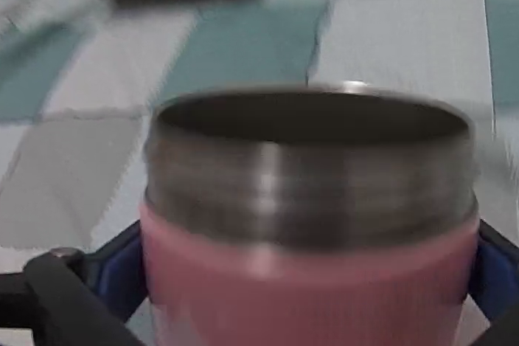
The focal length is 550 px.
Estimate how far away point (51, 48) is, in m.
0.415
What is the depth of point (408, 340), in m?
0.102
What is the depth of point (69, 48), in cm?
40.9
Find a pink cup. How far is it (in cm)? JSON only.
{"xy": [309, 225], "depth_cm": 9.5}
